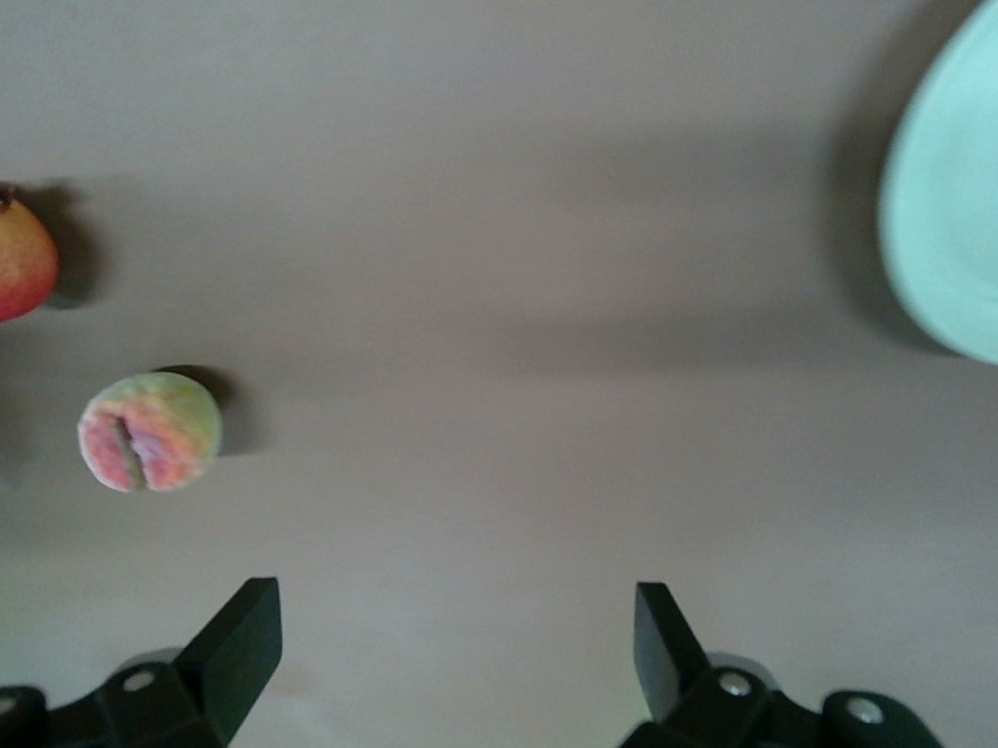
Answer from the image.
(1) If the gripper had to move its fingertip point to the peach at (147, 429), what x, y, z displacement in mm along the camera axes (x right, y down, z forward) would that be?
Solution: (-196, -29, 185)
